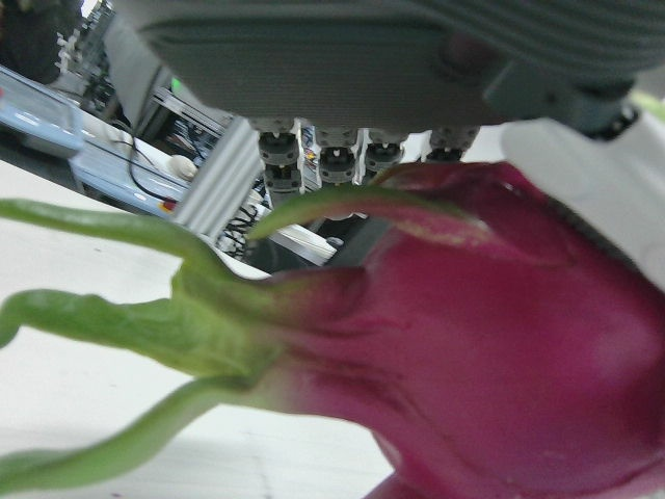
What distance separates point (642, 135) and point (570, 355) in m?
0.041

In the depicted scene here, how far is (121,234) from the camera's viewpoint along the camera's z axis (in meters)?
0.150

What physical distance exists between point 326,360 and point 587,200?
62 millimetres

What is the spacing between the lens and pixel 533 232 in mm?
95

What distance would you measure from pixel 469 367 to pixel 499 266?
0.071 feet

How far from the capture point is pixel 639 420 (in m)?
0.092

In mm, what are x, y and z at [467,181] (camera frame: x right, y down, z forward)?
(29, -15, 106)

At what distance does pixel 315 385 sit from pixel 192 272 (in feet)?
0.142

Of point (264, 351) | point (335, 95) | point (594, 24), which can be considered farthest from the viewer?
point (264, 351)

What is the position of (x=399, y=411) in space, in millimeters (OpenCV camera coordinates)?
(14, 35, 104)

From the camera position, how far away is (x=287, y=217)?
4.83 inches

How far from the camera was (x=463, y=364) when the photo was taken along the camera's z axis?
0.324 feet

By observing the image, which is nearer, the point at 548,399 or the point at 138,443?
the point at 548,399

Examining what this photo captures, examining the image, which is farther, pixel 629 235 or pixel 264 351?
pixel 264 351

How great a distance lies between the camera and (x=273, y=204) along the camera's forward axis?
20.1cm

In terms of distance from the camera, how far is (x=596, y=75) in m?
0.067

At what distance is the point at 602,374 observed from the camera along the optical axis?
90 millimetres

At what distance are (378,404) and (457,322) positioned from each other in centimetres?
2.5

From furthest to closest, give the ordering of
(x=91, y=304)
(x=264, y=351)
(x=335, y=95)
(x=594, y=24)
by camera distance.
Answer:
(x=91, y=304)
(x=264, y=351)
(x=335, y=95)
(x=594, y=24)

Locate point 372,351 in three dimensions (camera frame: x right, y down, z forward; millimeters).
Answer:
(8, 23, 105)

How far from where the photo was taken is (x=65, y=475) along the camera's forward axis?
0.153m

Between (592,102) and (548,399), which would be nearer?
(592,102)
